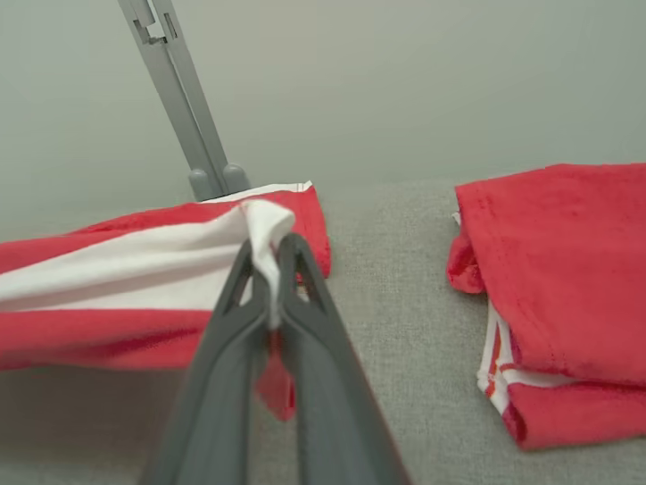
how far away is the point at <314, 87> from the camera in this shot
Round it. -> Roughly 66 cm
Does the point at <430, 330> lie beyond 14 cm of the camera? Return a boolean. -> True
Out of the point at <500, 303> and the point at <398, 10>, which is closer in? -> The point at <500, 303>
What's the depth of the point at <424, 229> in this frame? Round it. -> Roughly 35 cm
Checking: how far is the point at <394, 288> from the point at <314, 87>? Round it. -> Roughly 44 cm
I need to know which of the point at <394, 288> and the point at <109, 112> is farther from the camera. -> The point at <109, 112>
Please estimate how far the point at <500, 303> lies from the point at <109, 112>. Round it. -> Roughly 70 cm
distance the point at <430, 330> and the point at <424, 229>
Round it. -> Roughly 10 cm
